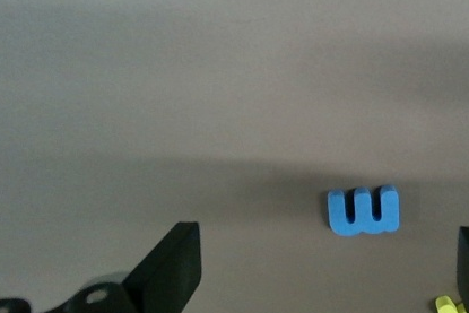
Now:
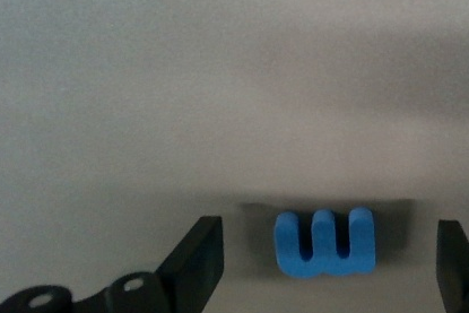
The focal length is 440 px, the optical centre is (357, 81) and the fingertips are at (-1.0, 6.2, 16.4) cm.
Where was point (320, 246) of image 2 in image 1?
[360, 213]
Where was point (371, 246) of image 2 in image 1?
[395, 212]
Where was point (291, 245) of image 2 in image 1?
[340, 212]
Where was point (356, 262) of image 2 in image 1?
[386, 223]
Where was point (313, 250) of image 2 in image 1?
[355, 215]
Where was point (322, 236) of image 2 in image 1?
[362, 206]
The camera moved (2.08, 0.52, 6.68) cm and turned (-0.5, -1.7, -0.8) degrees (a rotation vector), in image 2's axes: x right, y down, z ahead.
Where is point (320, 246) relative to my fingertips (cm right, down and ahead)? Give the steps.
In image 1: (360, 213)
Lens distortion: small
Without the rotation = (360, 213) rotated by (0.5, 1.7, 0.8) degrees = (371, 209)
Disparity in x = 371 - 320 = 51 px
Pixels from centre = 371 - 357 = 14 px
Depth = (focal length · move right - pixels from centre · move ahead) / disparity = (440 · 2.08 - 14 · 6.68) / 51 = (915.2 - 93.52) / 51 = 821.68 / 51 = 16.1 cm
Right of the camera = (x - centre x) · depth / focal length = (320 - 357) · 16.1 / 440 = -1.4 cm
Down from the camera = (y - centre y) · depth / focal length = (246 - 81) · 16.1 / 440 = 6.0 cm
From the fingertips = (right, down, depth) - fingertips = (-1.4, 6.0, 16.1) - (-1.0, 6.2, 16.4) = (-0.4, -0.2, -0.3) cm
Between the fingers? yes
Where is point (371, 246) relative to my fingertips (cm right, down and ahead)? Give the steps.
In image 1: (395, 212)
Lens distortion: small
Without the rotation = (395, 212) rotated by (0.5, 1.7, 0.8) degrees = (406, 209)
Disparity in y = 209 - 246 = -37 px
Pixels from centre = 209 - 81 = 128 px
Depth = (focal length · move down - pixels from centre · move ahead) / disparity = (440 · 0.52 - 128 · 6.68) / (-37) = (228.8 - 855.04) / (-37) = -626.24 / (-37) = 16.9 cm
Right of the camera = (x - centre x) · depth / focal length = (371 - 357) · 16.9 / 440 = 0.5 cm
Down from the camera = (y - centre y) · depth / focal length = (246 - 81) · 16.9 / 440 = 6.3 cm
From the fingertips = (right, down, depth) - fingertips = (0.5, 6.3, 16.9) - (-1.0, 6.2, 16.4) = (1.5, 0.1, 0.5) cm
Between the fingers? yes
